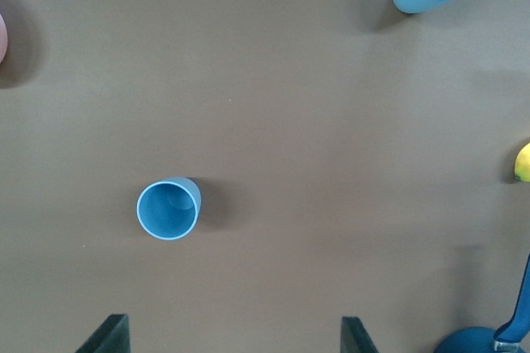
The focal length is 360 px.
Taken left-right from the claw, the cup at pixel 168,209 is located 12.9 centimeters left.
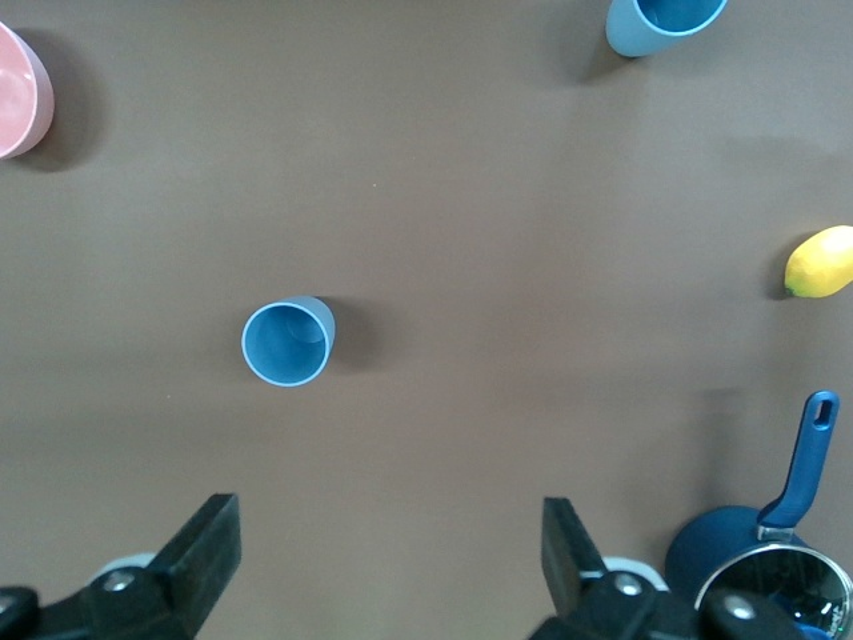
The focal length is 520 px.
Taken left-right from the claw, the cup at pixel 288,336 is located 13.7 centimeters left.
